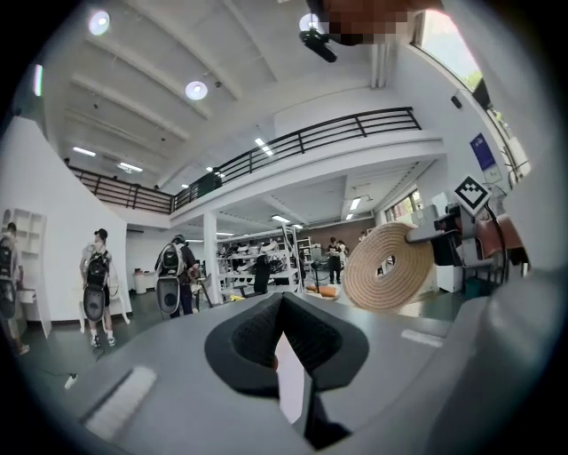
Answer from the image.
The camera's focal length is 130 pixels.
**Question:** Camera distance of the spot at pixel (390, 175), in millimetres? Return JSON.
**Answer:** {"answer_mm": 2831}

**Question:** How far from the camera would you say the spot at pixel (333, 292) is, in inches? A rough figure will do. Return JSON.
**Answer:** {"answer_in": 119}

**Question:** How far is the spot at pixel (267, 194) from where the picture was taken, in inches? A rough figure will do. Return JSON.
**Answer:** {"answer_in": 106}

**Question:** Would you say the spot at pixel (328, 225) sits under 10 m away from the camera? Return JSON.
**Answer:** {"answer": true}

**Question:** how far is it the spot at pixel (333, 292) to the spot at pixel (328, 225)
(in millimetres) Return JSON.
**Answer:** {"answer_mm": 3692}

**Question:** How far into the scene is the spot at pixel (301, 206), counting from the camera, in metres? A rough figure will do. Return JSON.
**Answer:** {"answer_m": 4.68}

